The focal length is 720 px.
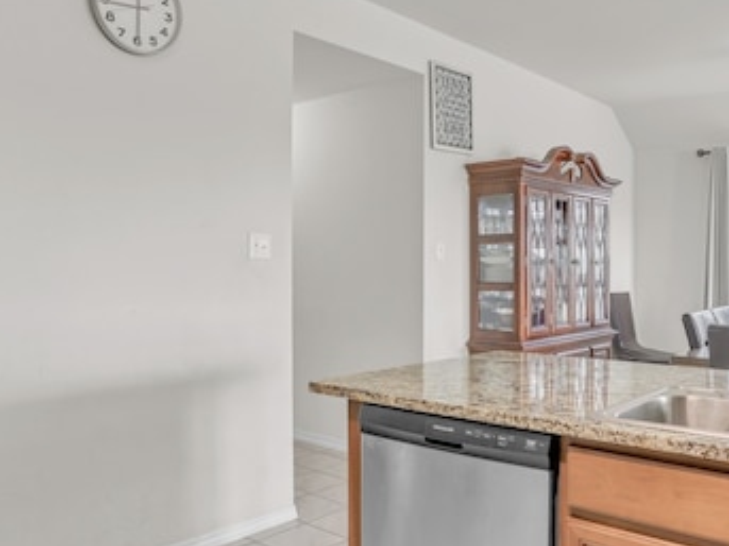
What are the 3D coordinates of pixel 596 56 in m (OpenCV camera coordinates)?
(1.56, -1.45, 4.66)

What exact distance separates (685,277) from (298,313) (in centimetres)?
372

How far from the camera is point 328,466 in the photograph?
14.1 ft

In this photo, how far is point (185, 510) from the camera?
3041 millimetres

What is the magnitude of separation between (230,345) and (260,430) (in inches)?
16.9

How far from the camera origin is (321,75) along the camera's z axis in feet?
13.6

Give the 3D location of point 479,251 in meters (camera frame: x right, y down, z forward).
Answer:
(0.73, -0.13, 4.46)

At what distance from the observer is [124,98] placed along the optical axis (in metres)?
2.81

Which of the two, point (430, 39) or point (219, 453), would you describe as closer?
point (219, 453)

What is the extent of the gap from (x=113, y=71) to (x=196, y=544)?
1922mm

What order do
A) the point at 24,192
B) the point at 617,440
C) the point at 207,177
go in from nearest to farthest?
the point at 617,440 → the point at 24,192 → the point at 207,177

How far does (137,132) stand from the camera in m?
2.85

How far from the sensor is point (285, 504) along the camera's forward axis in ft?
11.2

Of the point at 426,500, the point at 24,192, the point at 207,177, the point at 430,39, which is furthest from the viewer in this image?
the point at 430,39

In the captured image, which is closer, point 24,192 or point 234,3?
point 24,192

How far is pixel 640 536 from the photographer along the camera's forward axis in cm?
152

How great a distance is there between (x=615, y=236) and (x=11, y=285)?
17.2ft

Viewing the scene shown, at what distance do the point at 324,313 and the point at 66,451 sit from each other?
220cm

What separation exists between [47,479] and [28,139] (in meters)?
1.19

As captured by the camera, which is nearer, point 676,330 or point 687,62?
point 687,62

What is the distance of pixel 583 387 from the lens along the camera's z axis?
6.52ft

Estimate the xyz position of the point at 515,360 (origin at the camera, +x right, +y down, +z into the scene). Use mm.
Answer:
(553, 316, 2580)

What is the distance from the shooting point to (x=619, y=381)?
6.82 ft
